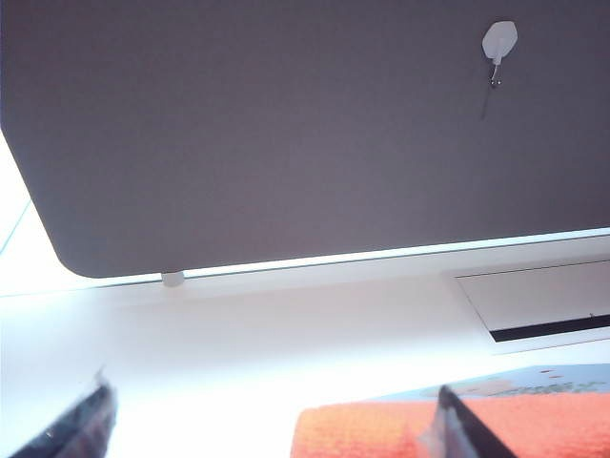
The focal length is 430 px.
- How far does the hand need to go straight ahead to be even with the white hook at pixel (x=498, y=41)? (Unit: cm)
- Looks like 33.9 centimetres.
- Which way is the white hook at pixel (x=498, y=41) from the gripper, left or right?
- Right, I think.
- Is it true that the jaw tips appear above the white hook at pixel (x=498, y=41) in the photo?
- No.
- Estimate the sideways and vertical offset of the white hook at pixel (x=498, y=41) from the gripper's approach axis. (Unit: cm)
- You'd move 16.4 centimetres to the right and 4.0 centimetres up.
